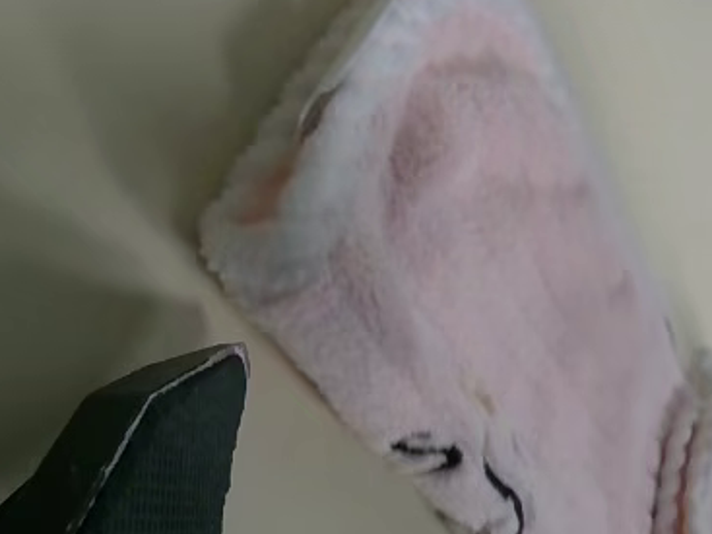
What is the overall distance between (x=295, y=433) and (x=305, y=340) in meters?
0.015

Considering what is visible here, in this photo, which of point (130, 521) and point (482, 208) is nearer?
point (130, 521)

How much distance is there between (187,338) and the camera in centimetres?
10.6

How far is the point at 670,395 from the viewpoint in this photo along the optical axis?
0.833ft

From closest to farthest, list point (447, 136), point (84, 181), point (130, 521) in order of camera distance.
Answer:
1. point (130, 521)
2. point (84, 181)
3. point (447, 136)

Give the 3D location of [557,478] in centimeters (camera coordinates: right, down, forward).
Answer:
(4.9, 5.1, 17.9)

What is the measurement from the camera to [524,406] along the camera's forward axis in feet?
0.546

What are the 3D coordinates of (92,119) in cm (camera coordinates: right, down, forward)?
(-3.2, -1.8, 9.8)

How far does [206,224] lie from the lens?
0.364 feet

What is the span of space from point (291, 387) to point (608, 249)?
0.397 ft

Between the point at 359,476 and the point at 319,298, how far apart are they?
35 mm

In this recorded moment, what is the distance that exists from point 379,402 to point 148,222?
47 mm

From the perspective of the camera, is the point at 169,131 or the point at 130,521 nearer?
the point at 130,521

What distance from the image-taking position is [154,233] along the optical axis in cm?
10.4

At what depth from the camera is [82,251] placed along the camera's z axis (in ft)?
0.314

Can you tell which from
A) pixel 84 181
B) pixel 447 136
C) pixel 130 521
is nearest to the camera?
pixel 130 521

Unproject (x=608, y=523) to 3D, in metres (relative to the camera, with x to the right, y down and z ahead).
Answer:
(0.069, 0.071, 0.202)

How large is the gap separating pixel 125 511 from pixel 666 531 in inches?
8.29

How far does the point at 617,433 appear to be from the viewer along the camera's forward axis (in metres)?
0.214

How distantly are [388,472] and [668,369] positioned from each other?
0.510 feet

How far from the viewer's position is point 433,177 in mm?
136

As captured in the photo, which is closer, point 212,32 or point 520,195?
point 212,32

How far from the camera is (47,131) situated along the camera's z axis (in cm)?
9.4
